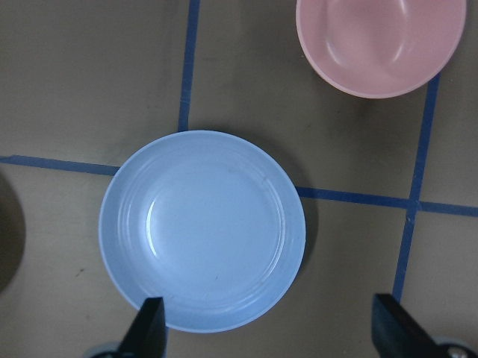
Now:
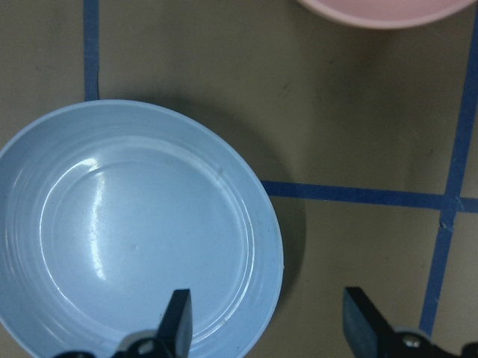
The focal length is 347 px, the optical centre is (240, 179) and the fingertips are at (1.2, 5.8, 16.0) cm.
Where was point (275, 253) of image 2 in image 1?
[299, 234]
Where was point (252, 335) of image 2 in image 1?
[281, 289]
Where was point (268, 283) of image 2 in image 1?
[294, 254]
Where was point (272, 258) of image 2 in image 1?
[297, 237]
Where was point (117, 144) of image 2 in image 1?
[198, 157]
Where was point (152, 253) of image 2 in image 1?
[215, 232]
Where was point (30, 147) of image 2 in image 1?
[144, 157]
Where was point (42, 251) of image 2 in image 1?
[140, 230]
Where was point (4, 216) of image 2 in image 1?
[119, 204]
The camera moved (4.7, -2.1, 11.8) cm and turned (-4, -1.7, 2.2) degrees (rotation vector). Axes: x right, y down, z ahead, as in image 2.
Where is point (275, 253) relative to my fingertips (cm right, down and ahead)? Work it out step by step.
Same point in image 1: (299, 234)
Lens distortion: small
Without the rotation = (299, 234) rotated by (4, 1.7, -2.2) degrees = (311, 207)
Parallax in y = 207 - 253 = -46 px
Pixels from centre = 207 - 179 = 28 px
Depth = (focal length * move down - pixels from centre * move ahead) / parallax = (347 * (-2.1) - 28 * 11.8) / (-46) = (-728.7 - 330.4) / (-46) = -1059.1 / (-46) = 23.0 cm
Right of the camera = (x - centre x) * depth / focal length = (275 - 240) * 23.0 / 347 = 2.3 cm
Down from the camera = (y - centre y) * depth / focal length = (253 - 179) * 23.0 / 347 = 4.9 cm
Offset = (right, down, depth) - fingertips = (2.3, 4.9, 23.0) - (1.2, 5.8, 16.0) = (1.1, -0.9, 7.0) cm
Between the fingers? no
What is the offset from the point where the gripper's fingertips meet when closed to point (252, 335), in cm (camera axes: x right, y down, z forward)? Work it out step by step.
Same point in image 1: (281, 289)
Lens distortion: small
Without the rotation = (281, 289) rotated by (4, 1.7, -2.2) degrees = (294, 261)
Parallax in y = 261 - 335 = -74 px
Pixels from centre = 261 - 179 = 82 px
Depth = (focal length * move down - pixels from centre * move ahead) / parallax = (347 * (-2.1) - 82 * 11.8) / (-74) = (-728.7 - 967.6) / (-74) = -1696.3 / (-74) = 22.9 cm
Right of the camera = (x - centre x) * depth / focal length = (252 - 240) * 22.9 / 347 = 0.8 cm
Down from the camera = (y - centre y) * depth / focal length = (335 - 179) * 22.9 / 347 = 10.3 cm
Offset = (right, down, depth) - fingertips = (0.8, 10.3, 22.9) - (1.2, 5.8, 16.0) = (-0.4, 4.5, 6.9) cm
Between the fingers? no
